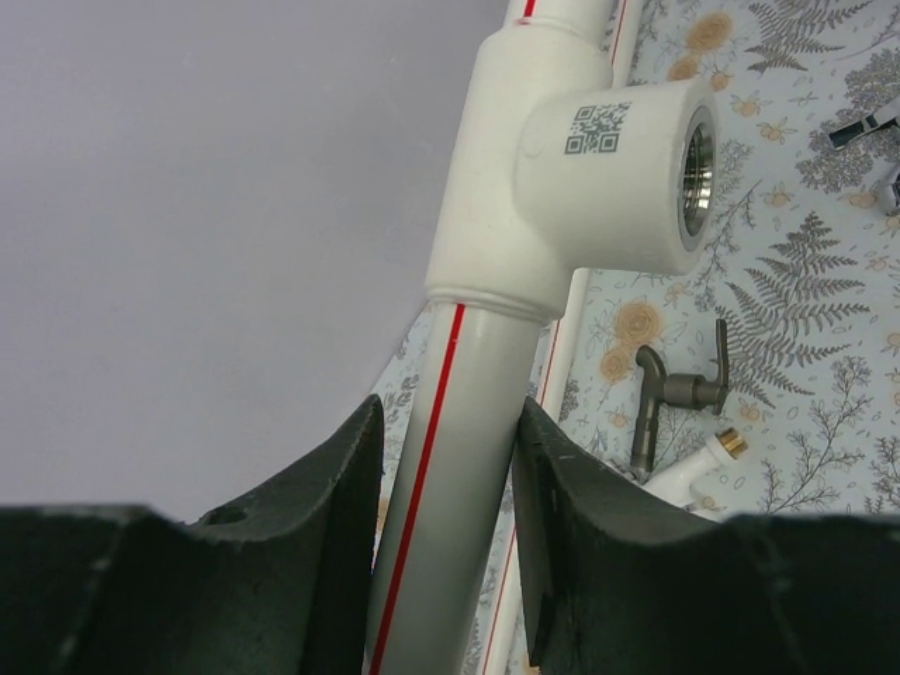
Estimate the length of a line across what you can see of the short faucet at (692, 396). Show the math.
Physical span ≈ 6.7 cm
Edges: (641, 393), (726, 398)
Apparent span = √((726 - 641)² + (398 - 393)²) = 85 px
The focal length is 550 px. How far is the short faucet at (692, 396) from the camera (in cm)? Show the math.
Depth = focal length · physical span / apparent span = 550 · 6.7 / 85 = 43.4 cm
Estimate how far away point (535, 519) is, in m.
0.10
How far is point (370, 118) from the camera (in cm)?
51.6
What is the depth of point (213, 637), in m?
0.05
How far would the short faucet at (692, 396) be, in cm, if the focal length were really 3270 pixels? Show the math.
Depth = focal length · physical span / apparent span = 3270 · 6.7 / 85 = 257.8 cm
